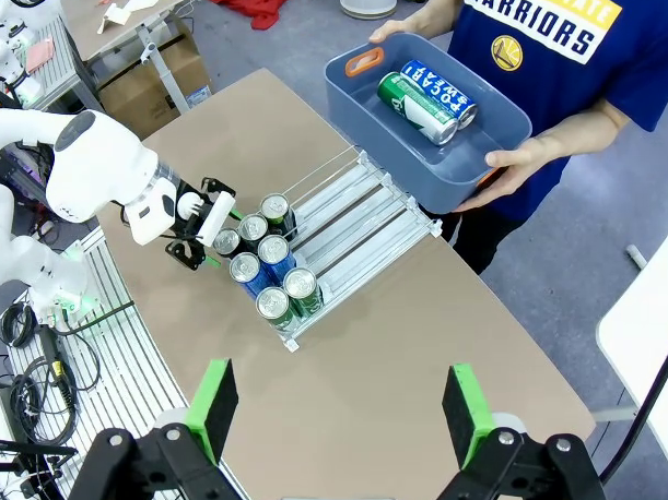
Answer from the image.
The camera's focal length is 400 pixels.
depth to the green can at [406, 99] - 0.589 meters
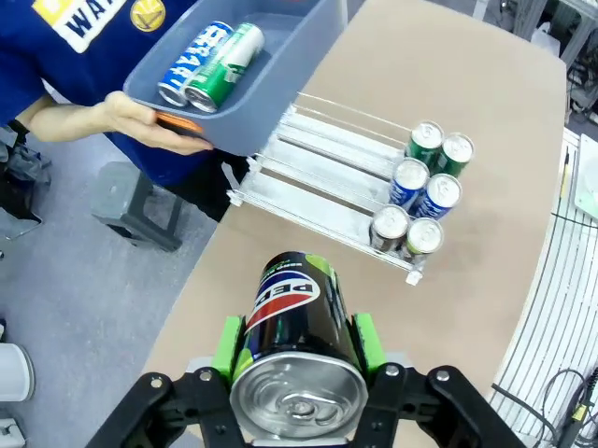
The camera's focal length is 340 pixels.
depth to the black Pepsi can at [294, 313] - 0.134 meters
